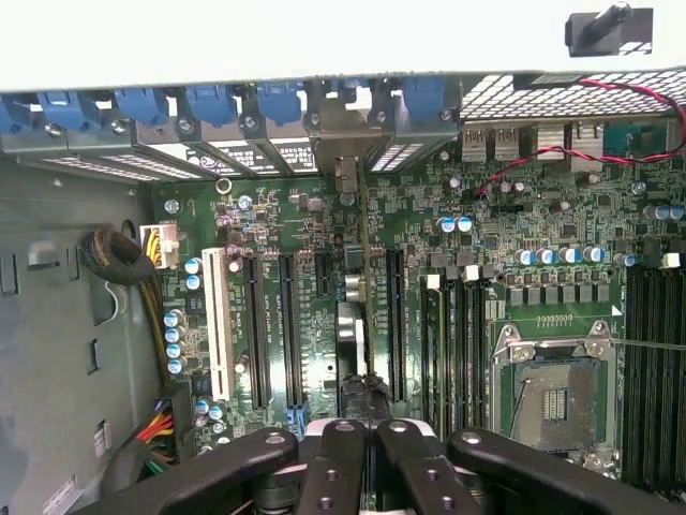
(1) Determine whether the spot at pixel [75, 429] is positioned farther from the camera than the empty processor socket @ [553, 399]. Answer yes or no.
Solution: No.
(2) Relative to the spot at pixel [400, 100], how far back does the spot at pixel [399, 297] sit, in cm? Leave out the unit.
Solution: 11.3
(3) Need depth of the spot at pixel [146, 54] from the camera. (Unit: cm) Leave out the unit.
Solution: 8.7
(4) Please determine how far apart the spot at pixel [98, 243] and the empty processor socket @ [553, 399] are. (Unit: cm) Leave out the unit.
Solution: 26.1
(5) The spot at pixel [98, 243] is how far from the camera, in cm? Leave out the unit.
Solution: 18.1
